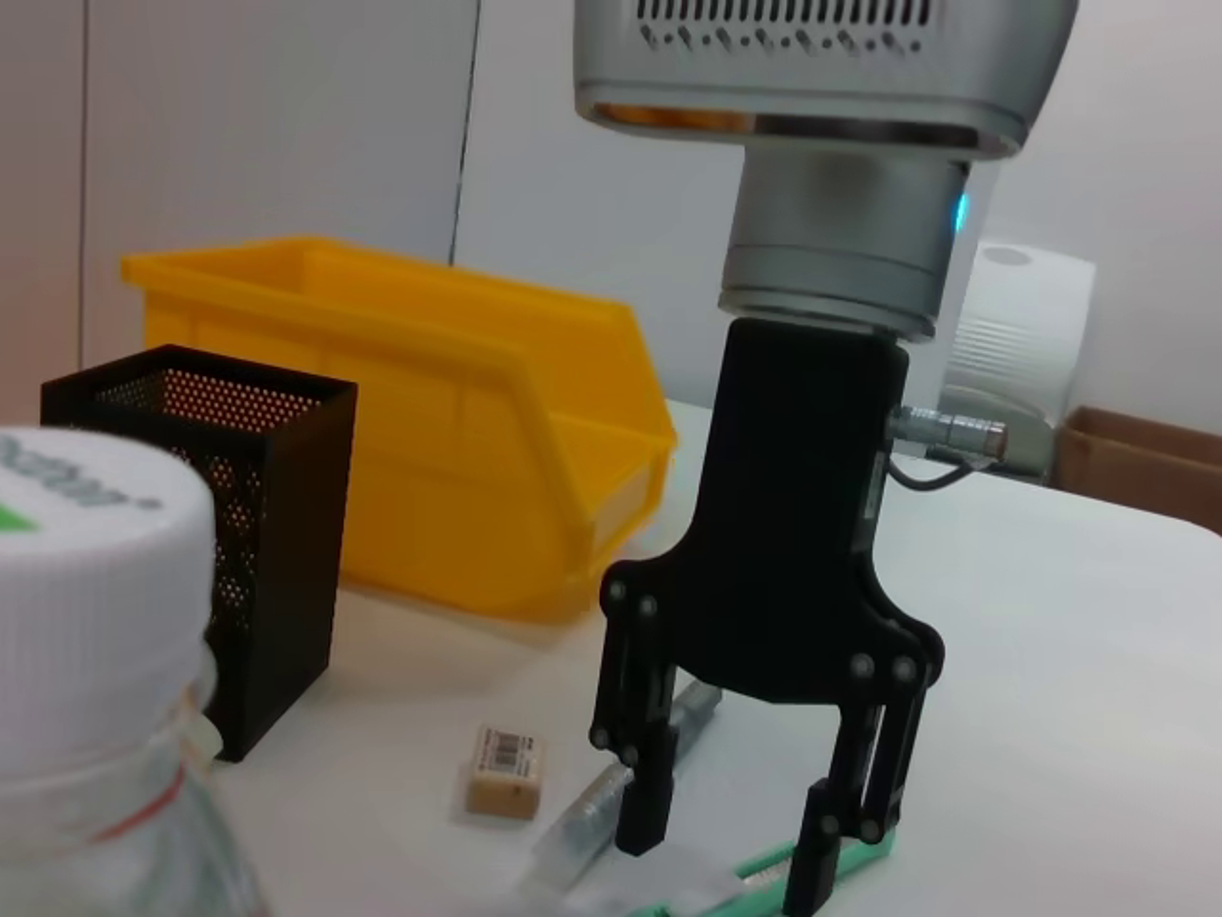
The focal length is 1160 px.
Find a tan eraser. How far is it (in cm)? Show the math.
Pixel: (506, 770)
Endpoints: (498, 817), (514, 734)
Span in the image = √((514 - 498)² + (817 - 734)²) = 85 px
True span ≈ 2.8 cm
Distance from the camera = focal length · true span / span in the image = 1160 · 2.8 / 85 = 38.2 cm
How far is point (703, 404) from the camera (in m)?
0.947
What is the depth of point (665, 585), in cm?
28.3
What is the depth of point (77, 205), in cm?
57.3
